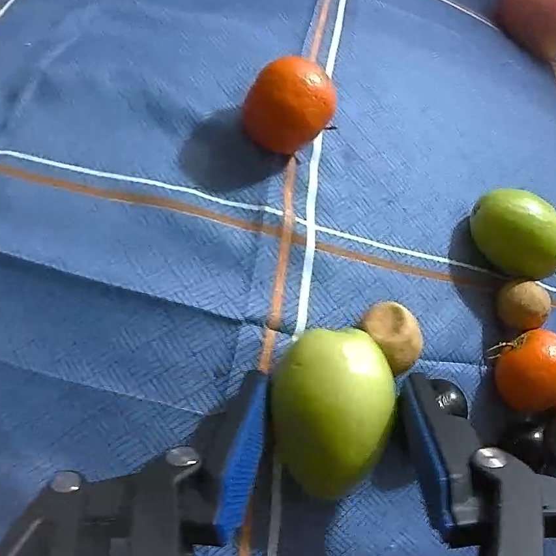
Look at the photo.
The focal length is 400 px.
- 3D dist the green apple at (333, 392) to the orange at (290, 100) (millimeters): 98
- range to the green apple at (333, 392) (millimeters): 103
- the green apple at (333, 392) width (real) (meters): 0.04
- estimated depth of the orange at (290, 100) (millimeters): 132
